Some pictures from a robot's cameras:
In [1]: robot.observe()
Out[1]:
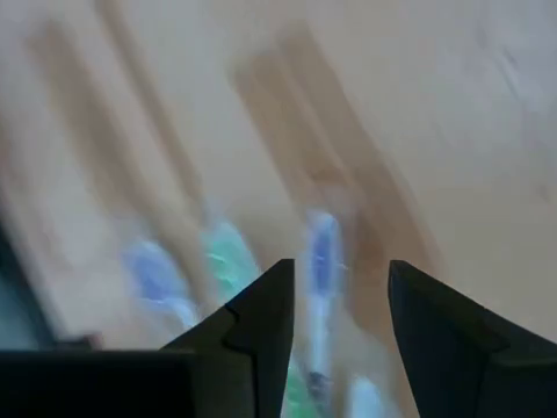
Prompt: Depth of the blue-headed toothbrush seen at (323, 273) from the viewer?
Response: 151 millimeters.

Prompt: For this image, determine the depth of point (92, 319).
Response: 189 millimeters.

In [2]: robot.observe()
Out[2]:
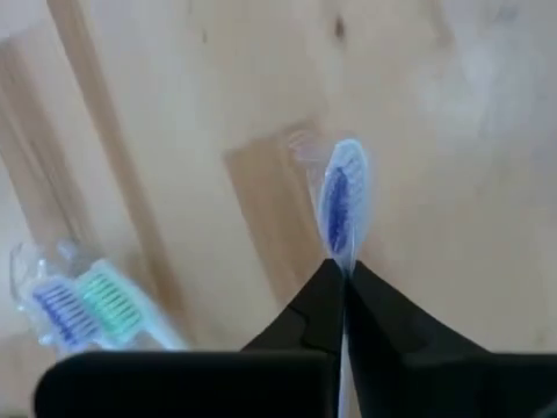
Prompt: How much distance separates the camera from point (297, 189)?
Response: 135 millimeters.

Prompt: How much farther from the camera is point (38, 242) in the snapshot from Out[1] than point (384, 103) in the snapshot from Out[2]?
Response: 69 millimeters.

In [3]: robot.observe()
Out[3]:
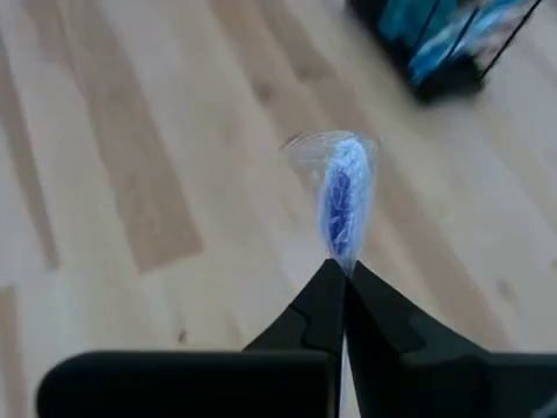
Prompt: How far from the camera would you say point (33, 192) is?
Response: 281 millimeters.

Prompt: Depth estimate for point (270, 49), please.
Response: 356 millimeters.

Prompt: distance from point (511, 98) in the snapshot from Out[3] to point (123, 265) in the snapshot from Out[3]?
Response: 375 millimeters.

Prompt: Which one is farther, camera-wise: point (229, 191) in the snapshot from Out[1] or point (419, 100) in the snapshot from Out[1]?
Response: Point (229, 191) in the snapshot from Out[1].

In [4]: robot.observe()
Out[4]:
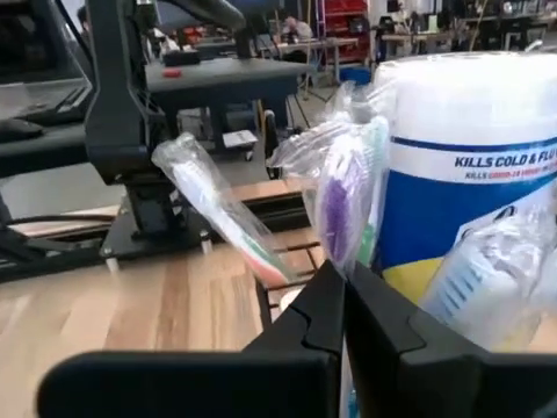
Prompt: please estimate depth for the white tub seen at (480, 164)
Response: 177 millimeters.

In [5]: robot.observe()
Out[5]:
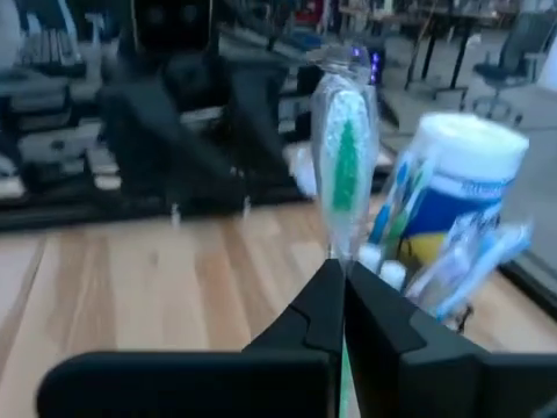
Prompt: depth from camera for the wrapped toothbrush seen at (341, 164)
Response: 97 millimeters.

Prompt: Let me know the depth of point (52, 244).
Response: 508 millimeters.

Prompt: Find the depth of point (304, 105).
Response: 254 millimeters.

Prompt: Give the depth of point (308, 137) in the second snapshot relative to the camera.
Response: 133 millimeters.

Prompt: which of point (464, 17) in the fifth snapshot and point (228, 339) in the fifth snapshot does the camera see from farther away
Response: Point (464, 17) in the fifth snapshot.

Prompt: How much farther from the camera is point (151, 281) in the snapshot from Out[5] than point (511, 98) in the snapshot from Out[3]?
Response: 108 millimeters.

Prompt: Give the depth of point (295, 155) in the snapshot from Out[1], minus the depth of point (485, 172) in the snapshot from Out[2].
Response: 29 millimeters.

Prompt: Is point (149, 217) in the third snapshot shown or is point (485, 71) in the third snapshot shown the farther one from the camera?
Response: Point (485, 71) in the third snapshot shown.

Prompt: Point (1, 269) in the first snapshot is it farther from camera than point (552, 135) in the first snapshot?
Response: Yes.

